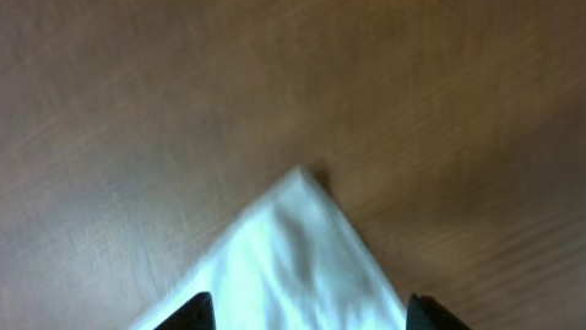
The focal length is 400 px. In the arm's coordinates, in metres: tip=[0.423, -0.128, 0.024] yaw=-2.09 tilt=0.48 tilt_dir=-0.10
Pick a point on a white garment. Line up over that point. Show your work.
White garment: at (312, 310)
Spot straight below the gripper: (341, 277)
Error right in the image ≈ -0.010 m
Error up in the image ≈ -0.011 m
Image right, in the arm's axes = (cos(yaw), sin(yaw)) = (cos(-2.09), sin(-2.09)) = (-0.496, -0.868)
Image up, in the arm's axes = (-sin(yaw), cos(yaw)) = (0.868, -0.496)
Move = error right × image right + error up × image up = -0.010 × (-0.496, -0.868) + (-0.011) × (0.868, -0.496) = (-0.005, 0.014) m
Target = tip + move = (0.423, -0.128) + (-0.005, 0.014) = (0.418, -0.114) m
Distance to move = √((-0.005)² + 0.014²) = 0.015 m
Lined up to begin with (within 0.02 m)? 0.015 < 0.02, so yes
